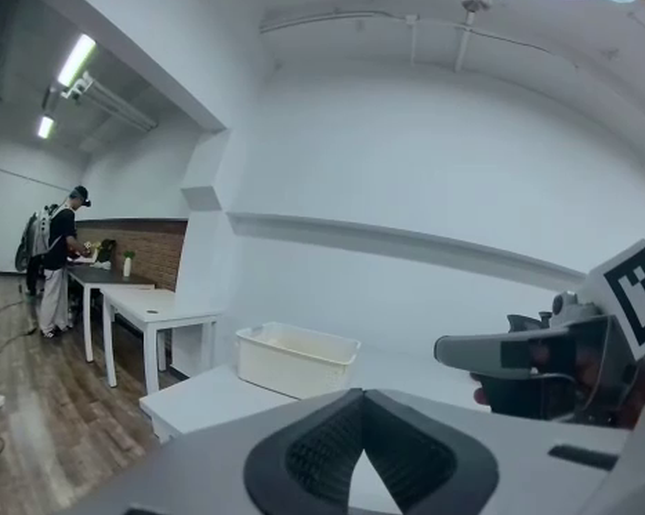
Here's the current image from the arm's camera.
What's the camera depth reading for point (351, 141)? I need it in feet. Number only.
4.7

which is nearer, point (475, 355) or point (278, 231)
point (475, 355)

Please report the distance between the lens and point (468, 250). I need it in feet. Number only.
3.9

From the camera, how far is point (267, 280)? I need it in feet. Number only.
5.2

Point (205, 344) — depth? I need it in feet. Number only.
5.0

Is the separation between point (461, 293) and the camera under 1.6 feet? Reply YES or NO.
NO

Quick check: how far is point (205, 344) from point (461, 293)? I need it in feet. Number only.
6.4

